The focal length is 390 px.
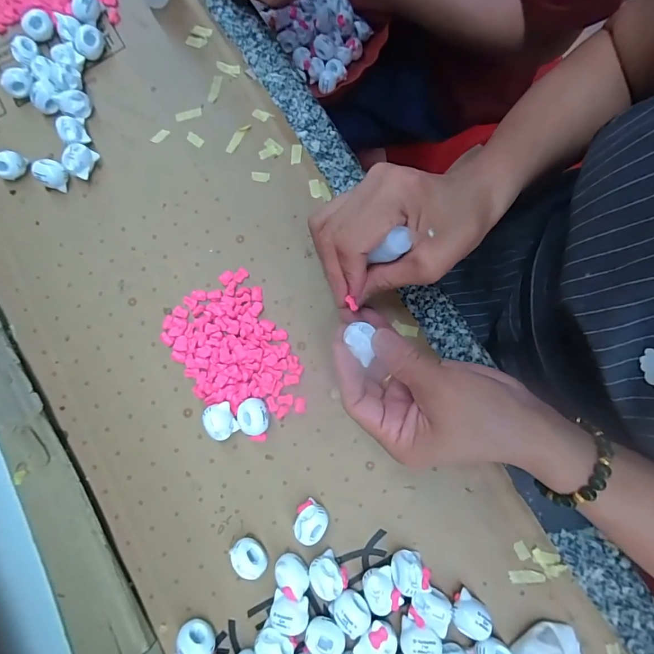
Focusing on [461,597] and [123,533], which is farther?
[123,533]

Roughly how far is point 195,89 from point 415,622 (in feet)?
1.415

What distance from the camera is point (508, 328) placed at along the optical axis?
0.372 m

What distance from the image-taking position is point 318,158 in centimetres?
32.6

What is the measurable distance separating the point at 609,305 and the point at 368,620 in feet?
0.793

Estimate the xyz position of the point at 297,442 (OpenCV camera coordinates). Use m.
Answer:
(-0.022, 0.084, 0.283)

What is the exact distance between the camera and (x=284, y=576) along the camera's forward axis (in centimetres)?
24.9

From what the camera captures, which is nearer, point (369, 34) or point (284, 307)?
point (284, 307)

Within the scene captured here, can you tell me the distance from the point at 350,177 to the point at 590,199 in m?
0.171

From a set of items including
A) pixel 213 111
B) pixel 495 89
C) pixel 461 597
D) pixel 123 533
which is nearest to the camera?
pixel 461 597

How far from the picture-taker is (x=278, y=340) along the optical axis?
29.0cm

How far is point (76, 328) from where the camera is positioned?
30.6 centimetres

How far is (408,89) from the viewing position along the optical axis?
0.460 m

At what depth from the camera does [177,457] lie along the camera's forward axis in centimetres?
28.5

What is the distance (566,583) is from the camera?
0.856 ft

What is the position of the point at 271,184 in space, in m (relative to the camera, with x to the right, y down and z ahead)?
(-0.045, -0.114, 0.309)

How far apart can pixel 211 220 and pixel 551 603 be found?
0.367 meters

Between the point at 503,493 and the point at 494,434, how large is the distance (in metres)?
0.084

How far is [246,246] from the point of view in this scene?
304mm

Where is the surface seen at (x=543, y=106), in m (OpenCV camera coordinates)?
(0.164, -0.167, 0.293)

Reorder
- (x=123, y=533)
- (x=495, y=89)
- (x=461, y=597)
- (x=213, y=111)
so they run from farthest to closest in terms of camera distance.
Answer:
(x=495, y=89)
(x=213, y=111)
(x=123, y=533)
(x=461, y=597)

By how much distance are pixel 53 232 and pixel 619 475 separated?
44.5 cm
